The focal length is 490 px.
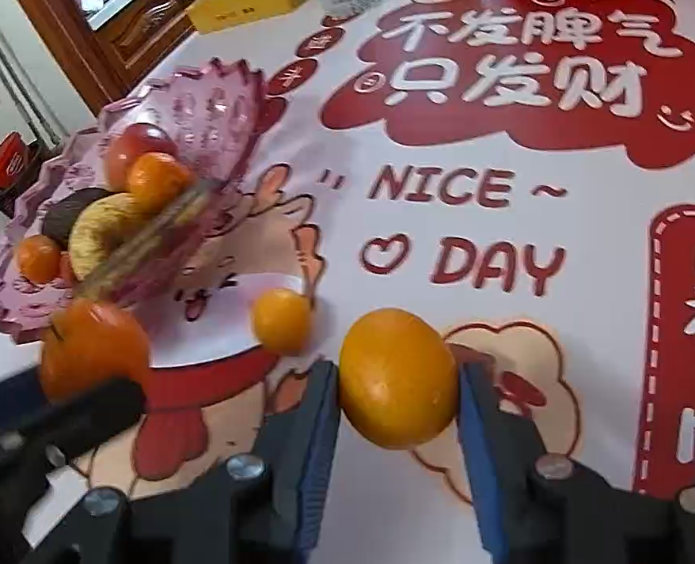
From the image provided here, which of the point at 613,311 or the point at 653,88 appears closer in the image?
the point at 613,311

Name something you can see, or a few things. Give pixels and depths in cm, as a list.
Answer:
- bowl [221, 99]: 37.1 cm
- small mandarin [281, 322]: 24.7 cm
- smooth orange [396, 377]: 10.8 cm

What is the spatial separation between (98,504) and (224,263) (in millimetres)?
263

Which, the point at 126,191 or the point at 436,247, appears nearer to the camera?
the point at 436,247

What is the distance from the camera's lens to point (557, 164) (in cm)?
27.4

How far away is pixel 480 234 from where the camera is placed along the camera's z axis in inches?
10.45

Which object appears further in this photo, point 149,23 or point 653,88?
point 149,23

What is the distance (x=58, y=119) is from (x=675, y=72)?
65.68 inches

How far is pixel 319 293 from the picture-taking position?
0.28m

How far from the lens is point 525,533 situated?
0.07m

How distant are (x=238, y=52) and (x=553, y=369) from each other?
0.53 m

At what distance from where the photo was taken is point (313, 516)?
81 mm

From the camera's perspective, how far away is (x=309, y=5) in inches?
22.45

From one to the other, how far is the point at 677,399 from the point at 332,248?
0.21 meters

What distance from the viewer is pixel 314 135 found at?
0.38 meters

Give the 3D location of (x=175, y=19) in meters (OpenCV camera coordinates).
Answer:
(-0.615, -0.881, 1.411)

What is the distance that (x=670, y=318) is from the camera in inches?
7.74

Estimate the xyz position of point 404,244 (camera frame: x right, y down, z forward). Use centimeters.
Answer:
(3.3, -2.2, 28.1)
